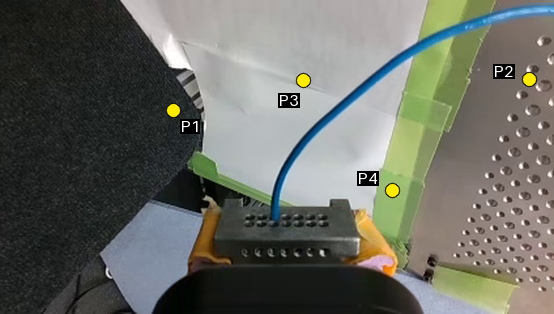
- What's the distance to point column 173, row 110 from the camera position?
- 506 millimetres
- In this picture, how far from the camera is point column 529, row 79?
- 265 millimetres
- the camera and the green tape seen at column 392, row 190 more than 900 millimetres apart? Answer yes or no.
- no
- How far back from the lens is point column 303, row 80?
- 381 millimetres
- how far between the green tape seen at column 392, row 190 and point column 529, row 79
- 170 millimetres
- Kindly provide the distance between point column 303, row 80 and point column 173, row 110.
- 203 millimetres
